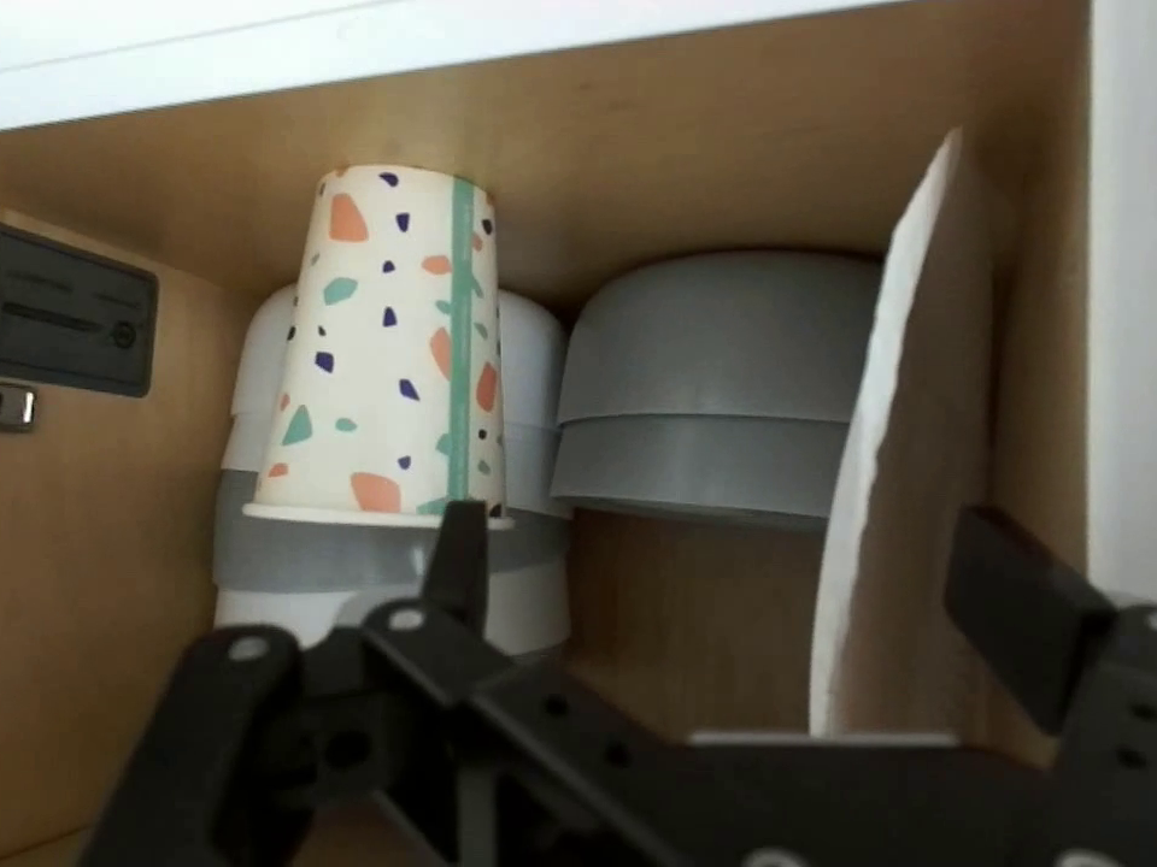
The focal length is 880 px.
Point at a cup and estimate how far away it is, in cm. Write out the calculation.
Position in the image: (388, 407)
Edge pixels: (376, 523), (389, 166)
Span in pixels = sqrt((389 - 376)**2 + (523 - 166)**2) = 357 px
Actual span ~ 11.1 cm
Distance = focal length * actual span / span in pixels = 880 * 11.1 / 357 = 27.4 cm
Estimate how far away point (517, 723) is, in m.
0.088
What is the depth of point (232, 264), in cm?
40.5
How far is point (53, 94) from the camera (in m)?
0.259
